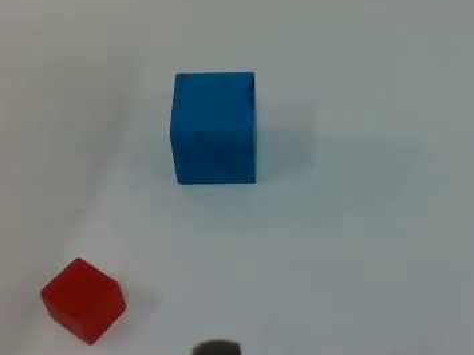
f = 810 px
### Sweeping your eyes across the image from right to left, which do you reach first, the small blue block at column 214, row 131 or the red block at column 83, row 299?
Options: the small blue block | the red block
the small blue block

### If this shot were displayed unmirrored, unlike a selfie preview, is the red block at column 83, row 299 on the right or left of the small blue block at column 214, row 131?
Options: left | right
left

